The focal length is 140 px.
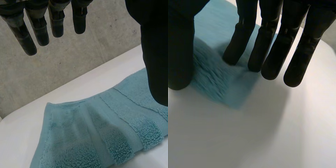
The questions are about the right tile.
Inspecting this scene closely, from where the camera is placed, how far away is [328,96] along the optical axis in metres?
0.227

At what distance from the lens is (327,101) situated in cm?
21.4

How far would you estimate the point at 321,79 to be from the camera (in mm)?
258

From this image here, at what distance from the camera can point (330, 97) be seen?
22.7 cm

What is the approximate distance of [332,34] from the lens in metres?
0.556

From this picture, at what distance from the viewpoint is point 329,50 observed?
0.491m

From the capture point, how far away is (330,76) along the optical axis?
0.293 metres

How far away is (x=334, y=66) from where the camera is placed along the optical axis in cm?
36.5
